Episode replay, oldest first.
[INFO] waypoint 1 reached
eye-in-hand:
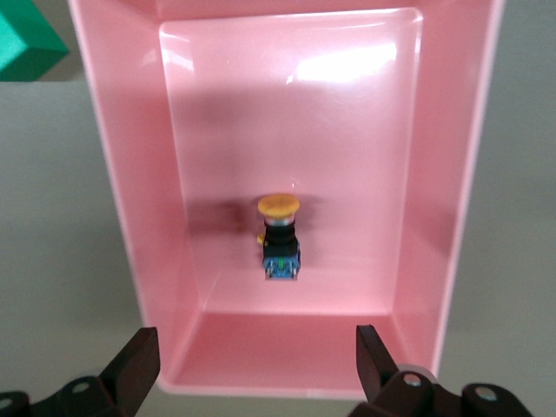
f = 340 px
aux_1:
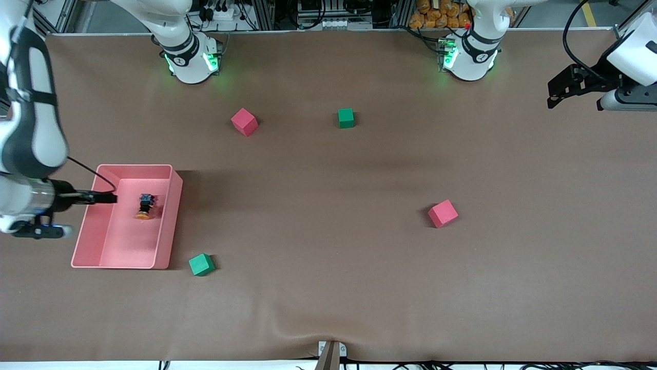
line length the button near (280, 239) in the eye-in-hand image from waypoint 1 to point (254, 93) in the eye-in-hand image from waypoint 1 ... 133 millimeters.
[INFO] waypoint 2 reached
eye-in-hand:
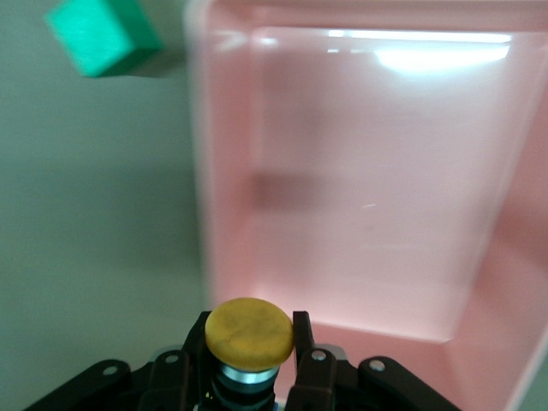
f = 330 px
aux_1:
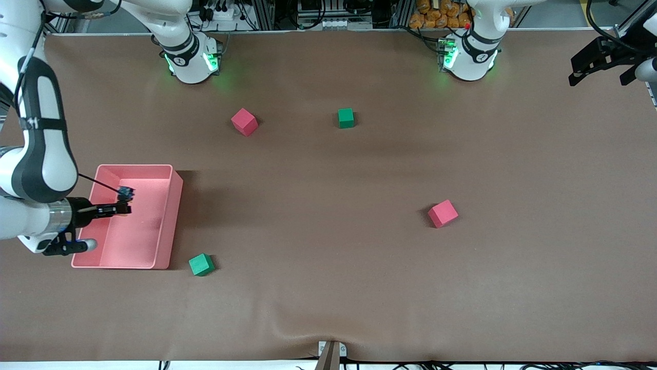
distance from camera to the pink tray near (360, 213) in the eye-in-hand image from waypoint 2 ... 311 millimeters.
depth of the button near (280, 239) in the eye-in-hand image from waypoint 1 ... 313 millimeters.
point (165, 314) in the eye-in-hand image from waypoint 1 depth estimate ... 314 millimeters.
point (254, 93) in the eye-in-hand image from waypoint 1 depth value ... 296 millimeters.
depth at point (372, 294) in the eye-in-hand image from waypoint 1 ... 362 millimeters.
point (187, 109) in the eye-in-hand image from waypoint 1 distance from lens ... 307 millimeters.
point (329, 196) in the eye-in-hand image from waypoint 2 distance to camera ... 310 millimeters.
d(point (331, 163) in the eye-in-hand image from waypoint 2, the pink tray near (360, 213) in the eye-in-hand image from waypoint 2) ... 56 millimeters.
